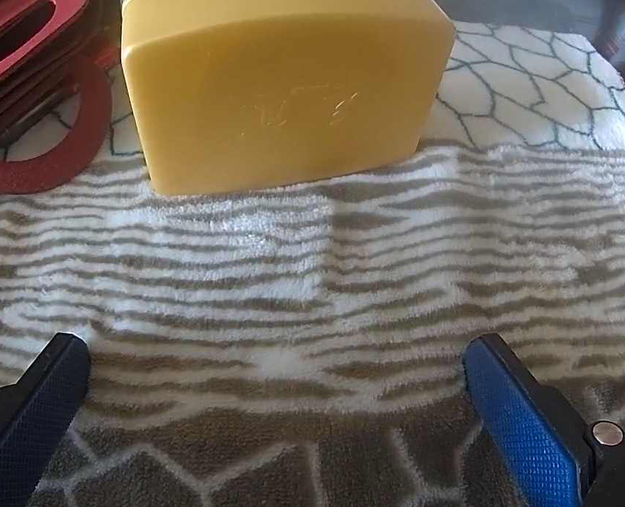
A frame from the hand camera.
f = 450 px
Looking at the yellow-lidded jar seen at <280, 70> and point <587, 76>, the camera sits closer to the yellow-lidded jar seen at <280, 70>.
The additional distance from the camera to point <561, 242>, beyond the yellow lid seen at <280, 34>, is 4.2cm.
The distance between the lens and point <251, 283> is 12.3cm.
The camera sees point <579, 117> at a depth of 17.1cm.
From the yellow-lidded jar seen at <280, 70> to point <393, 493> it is 10.5cm.
